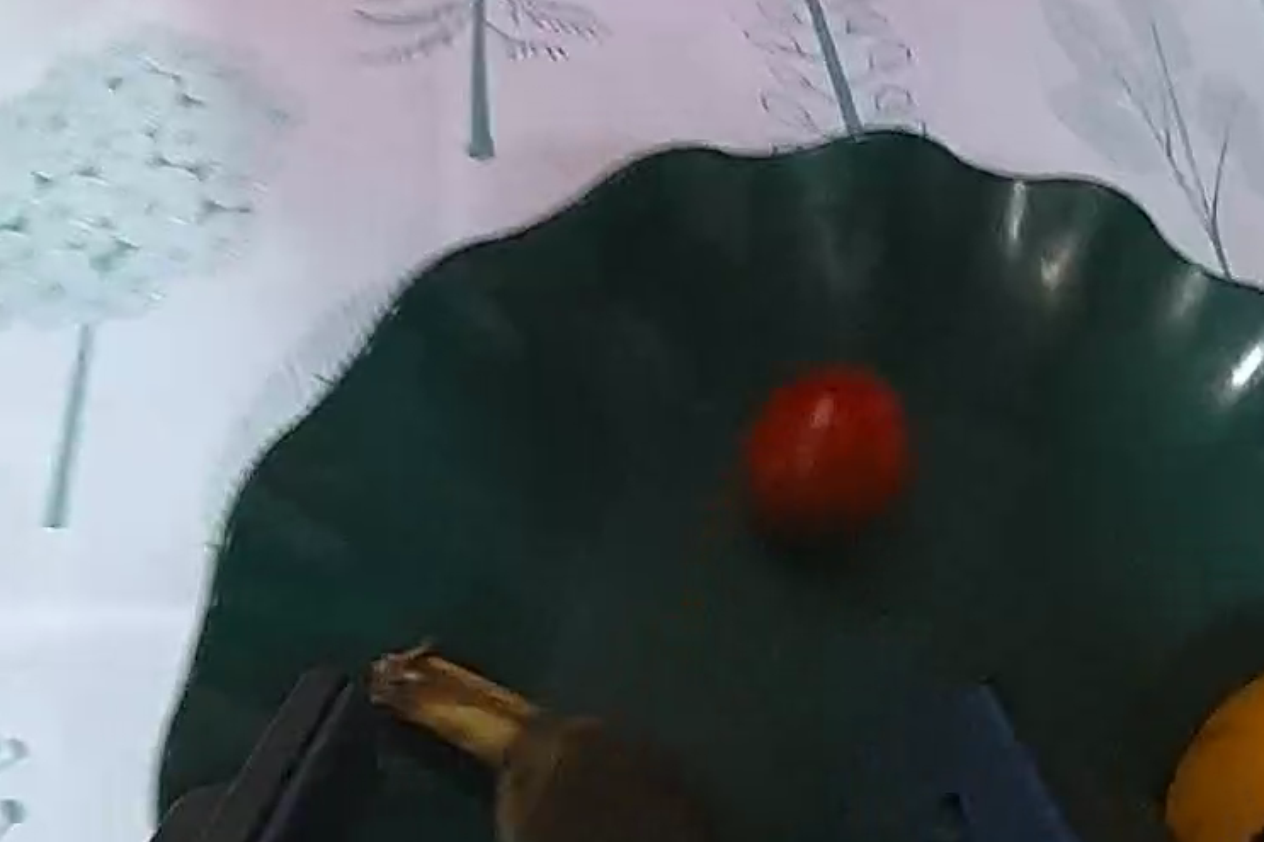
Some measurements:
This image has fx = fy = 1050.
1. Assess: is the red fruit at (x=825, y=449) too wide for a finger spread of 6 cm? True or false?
false
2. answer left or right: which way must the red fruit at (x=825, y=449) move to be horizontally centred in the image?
left
